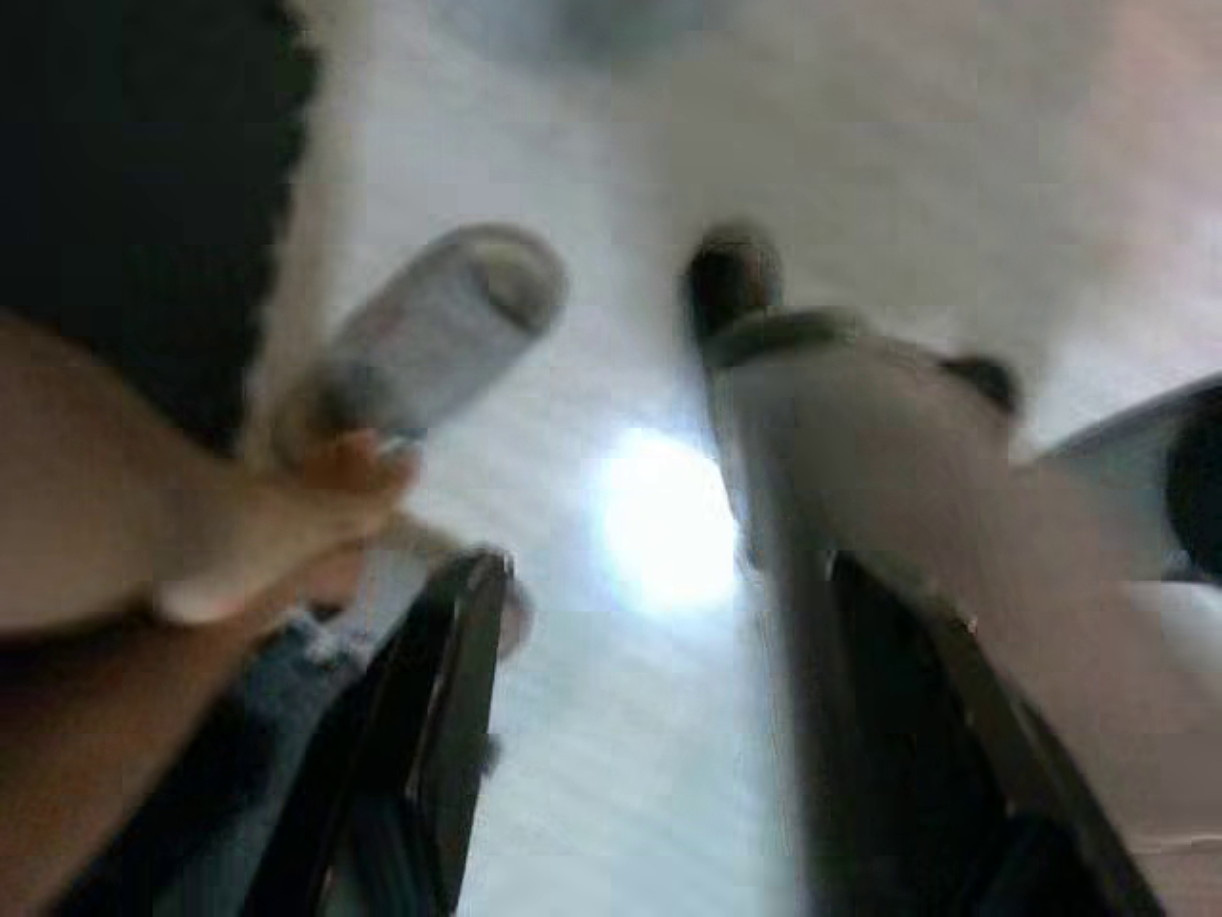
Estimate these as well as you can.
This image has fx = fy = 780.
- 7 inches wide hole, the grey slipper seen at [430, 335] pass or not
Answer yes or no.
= Yes
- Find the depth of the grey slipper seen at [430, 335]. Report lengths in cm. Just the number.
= 60.4
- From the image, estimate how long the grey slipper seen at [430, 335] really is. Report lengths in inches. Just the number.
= 9.2
